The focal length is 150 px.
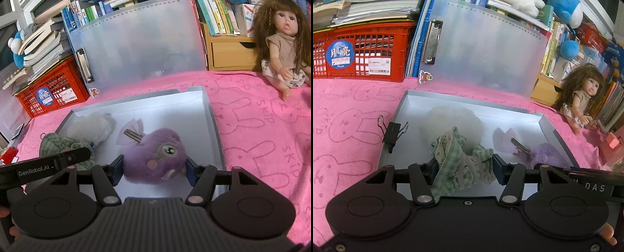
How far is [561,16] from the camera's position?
12.56 inches

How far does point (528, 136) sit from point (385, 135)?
252 mm

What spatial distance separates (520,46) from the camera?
1.083 feet

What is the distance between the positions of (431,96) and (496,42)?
8.57 inches

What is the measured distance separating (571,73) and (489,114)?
0.388 m

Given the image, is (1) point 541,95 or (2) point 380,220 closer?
(2) point 380,220

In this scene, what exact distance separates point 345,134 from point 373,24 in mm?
227

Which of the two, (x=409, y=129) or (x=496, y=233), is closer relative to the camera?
(x=496, y=233)

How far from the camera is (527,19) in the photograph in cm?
30.3

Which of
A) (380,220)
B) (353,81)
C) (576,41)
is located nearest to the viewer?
(380,220)

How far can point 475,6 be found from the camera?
0.832 ft

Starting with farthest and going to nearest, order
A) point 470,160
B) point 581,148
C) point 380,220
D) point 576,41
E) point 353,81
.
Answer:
point 576,41
point 581,148
point 353,81
point 470,160
point 380,220

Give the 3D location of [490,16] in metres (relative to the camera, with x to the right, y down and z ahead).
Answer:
(0.055, -0.254, 0.274)

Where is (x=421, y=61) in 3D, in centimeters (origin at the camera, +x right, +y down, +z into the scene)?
(-10.1, -13.1, 28.1)

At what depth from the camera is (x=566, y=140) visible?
1.062 ft

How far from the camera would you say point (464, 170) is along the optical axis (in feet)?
0.420

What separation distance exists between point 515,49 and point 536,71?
0.317 ft

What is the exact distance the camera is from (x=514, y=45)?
1.073 ft

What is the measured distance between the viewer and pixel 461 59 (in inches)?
12.67

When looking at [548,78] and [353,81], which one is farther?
[548,78]

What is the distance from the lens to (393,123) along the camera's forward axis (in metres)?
0.161

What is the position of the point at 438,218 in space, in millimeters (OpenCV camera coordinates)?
(-12, 38, 47)

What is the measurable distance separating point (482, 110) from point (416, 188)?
0.220 meters
